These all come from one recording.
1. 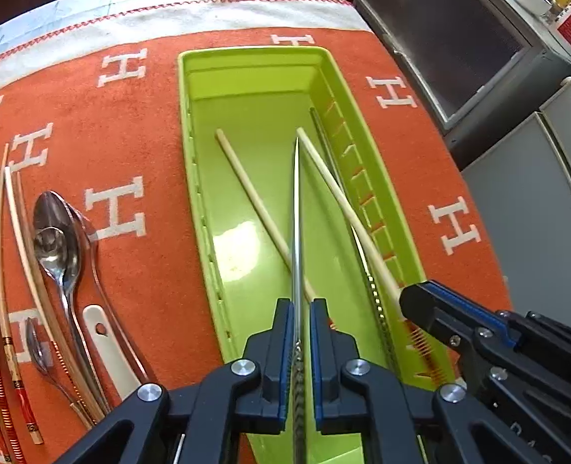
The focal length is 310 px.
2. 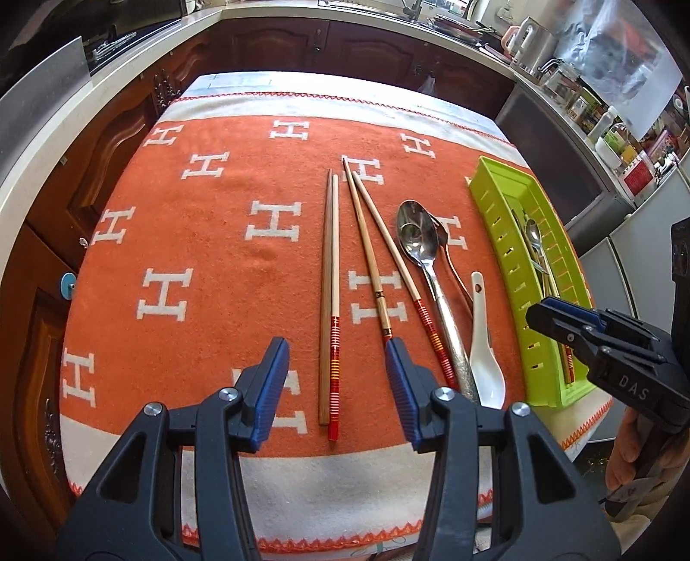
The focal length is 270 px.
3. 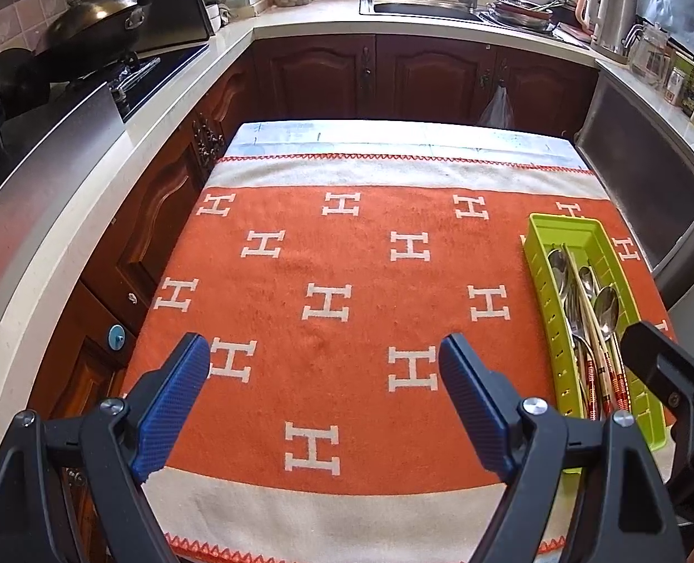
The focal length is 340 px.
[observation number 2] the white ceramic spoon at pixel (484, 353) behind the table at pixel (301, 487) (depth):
61 millimeters
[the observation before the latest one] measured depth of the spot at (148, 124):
366 millimeters
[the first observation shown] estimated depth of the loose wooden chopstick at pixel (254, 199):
206 millimeters
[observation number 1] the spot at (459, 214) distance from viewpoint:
244 millimeters
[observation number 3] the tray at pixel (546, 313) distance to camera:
328 millimeters
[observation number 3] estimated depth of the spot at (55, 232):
292 millimeters
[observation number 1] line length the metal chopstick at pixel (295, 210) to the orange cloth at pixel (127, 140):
140 millimeters
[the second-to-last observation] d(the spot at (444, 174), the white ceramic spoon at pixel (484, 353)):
232 millimeters
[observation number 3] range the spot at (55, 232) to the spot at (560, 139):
866 millimeters
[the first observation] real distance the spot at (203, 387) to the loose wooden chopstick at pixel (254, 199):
148 millimeters
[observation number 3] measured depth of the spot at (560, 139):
561 millimeters
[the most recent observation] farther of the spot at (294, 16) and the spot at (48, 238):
the spot at (294, 16)
